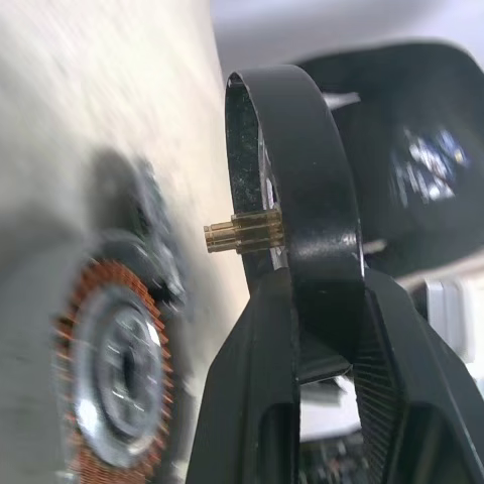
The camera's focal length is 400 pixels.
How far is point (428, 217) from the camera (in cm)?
88.0
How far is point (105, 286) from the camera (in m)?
0.138
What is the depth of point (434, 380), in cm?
6.1
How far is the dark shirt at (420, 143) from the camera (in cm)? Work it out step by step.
Real span ≈ 50.1 cm
Edges: (388, 47), (459, 257)
Apparent span = √((459 − 388)² + (257 − 47)²) = 222 px
Distance = focal length × real span ÷ apparent span = 400 × 50.1 ÷ 222 = 90.3 cm
